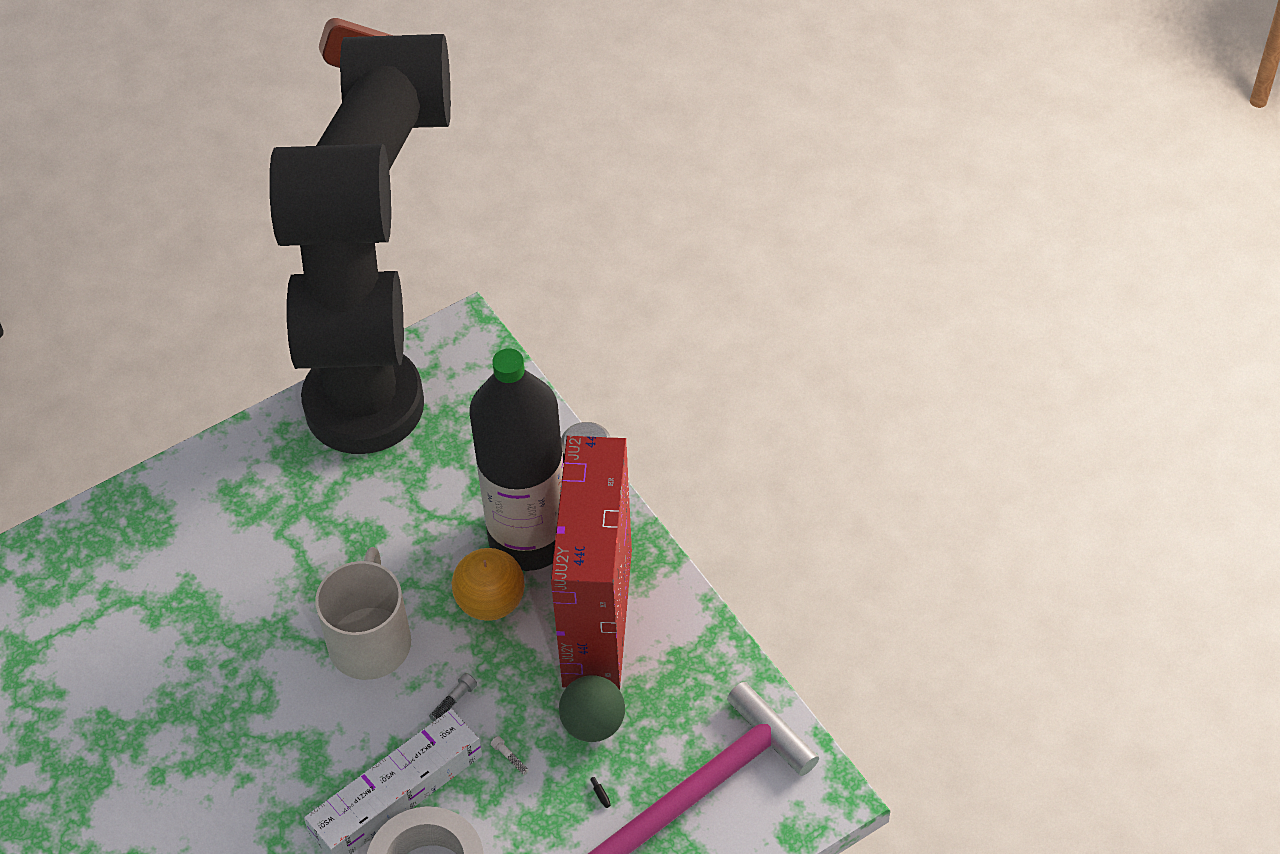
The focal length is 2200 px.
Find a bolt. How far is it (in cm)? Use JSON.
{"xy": [454, 695], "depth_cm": 224.4}
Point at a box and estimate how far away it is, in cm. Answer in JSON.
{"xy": [394, 785], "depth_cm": 216.1}
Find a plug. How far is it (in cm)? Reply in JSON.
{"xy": [600, 793], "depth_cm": 218.3}
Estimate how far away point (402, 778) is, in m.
2.165
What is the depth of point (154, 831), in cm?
218.0
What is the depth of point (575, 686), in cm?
219.5
